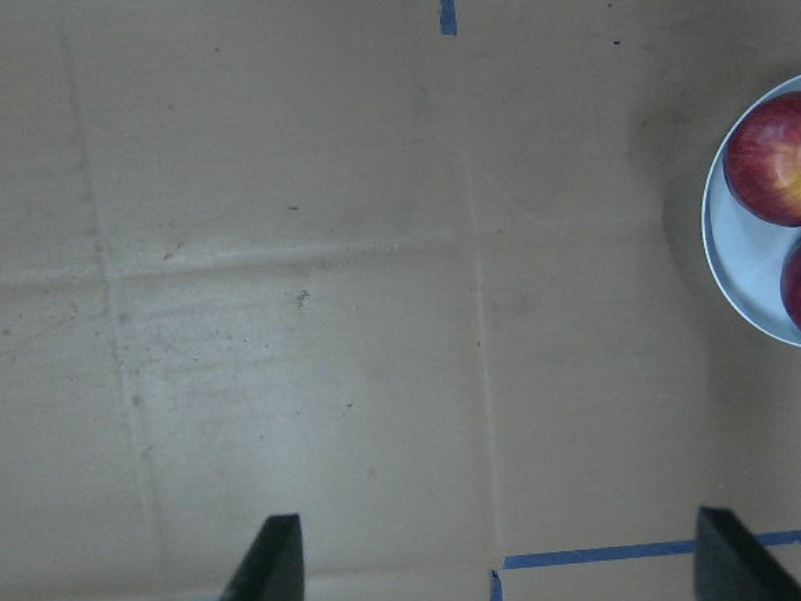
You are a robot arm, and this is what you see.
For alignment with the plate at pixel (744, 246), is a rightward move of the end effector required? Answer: yes
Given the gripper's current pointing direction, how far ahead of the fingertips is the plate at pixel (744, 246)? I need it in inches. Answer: 10.9 in
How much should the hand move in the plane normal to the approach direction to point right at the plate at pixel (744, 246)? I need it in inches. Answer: right by 7.4 in, then up by 2.6 in
